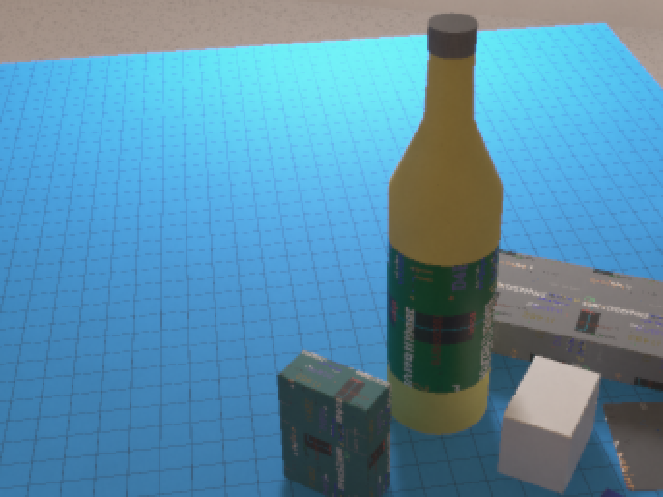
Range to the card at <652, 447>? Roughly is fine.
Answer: 754 mm
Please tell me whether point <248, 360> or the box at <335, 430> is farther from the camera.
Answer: point <248, 360>
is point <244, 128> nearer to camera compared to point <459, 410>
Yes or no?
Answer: no
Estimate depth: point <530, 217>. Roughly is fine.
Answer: 1004 mm
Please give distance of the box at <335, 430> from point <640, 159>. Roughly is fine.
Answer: 555 mm
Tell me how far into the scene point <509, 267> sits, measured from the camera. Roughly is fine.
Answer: 882 mm
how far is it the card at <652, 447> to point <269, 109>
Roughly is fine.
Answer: 612 mm
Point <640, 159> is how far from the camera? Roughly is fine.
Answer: 1090 mm
